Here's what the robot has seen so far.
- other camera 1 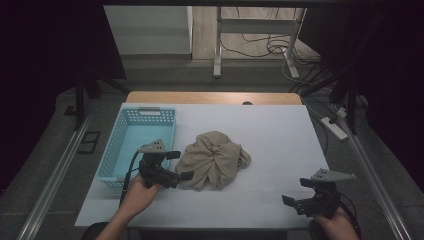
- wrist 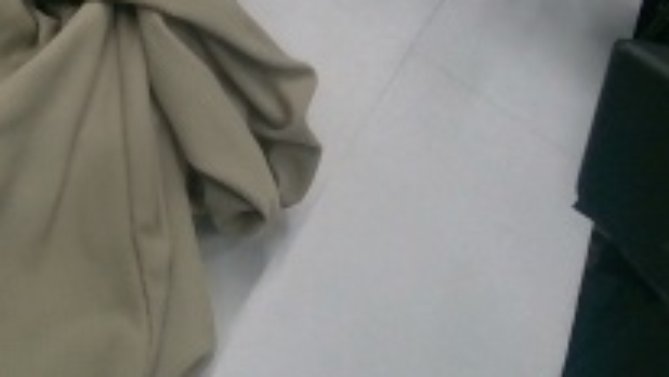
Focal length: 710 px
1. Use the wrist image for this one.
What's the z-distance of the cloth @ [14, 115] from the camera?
approx. 16.5 cm
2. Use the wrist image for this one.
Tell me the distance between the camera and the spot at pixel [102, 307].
approx. 18.0 cm
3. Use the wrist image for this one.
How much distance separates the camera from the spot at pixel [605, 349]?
approx. 29.2 cm
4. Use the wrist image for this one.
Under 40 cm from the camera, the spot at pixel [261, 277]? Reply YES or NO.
YES
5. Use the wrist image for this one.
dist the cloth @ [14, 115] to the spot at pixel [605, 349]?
approx. 23.3 cm
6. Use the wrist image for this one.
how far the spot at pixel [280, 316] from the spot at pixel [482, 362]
approx. 7.7 cm
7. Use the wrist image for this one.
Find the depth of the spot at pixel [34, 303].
approx. 17.0 cm
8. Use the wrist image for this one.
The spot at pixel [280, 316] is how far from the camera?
approx. 24.2 cm
